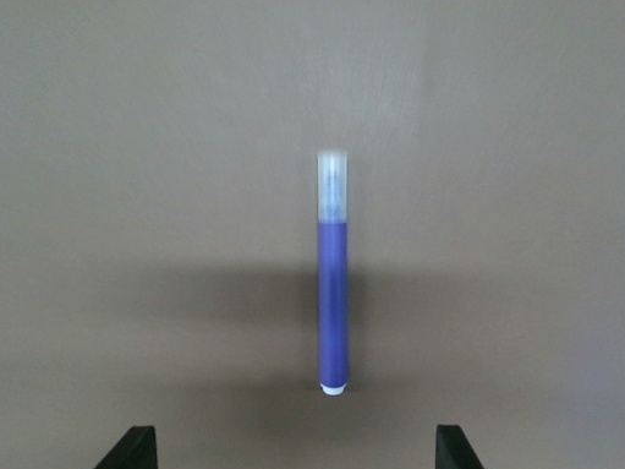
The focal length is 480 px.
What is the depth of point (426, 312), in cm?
26.8
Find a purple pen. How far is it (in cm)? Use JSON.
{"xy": [332, 161], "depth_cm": 25.2}
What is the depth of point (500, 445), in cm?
27.9
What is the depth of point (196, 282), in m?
0.27
